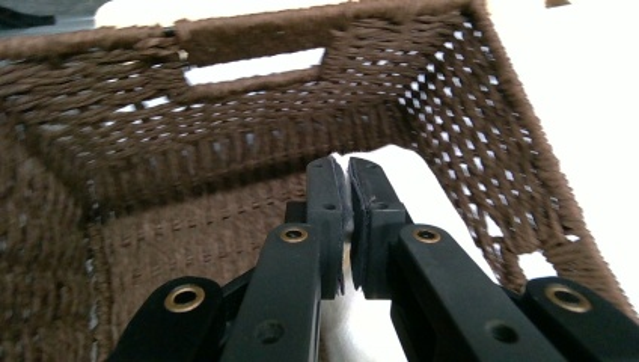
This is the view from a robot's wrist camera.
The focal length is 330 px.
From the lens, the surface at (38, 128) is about 0.17 meters away.
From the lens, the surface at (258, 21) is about 0.16 meters away.
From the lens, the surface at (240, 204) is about 0.24 meters away.
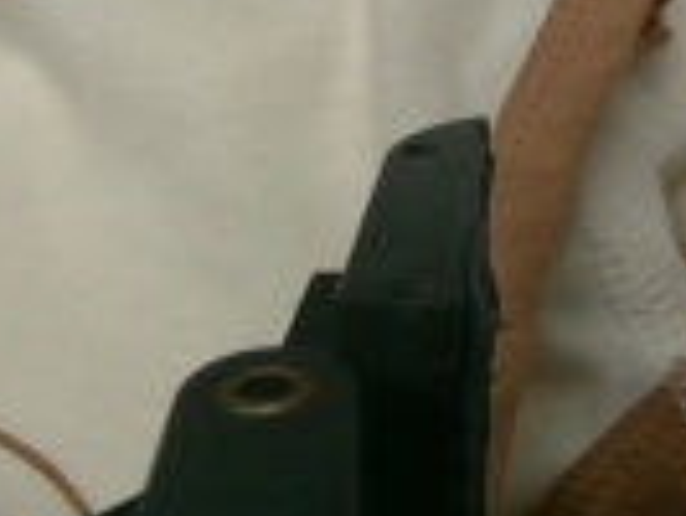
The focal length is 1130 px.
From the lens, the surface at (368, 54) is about 0.12 meters away.
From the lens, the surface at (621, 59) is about 0.11 meters away.
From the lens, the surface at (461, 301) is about 0.07 meters away.
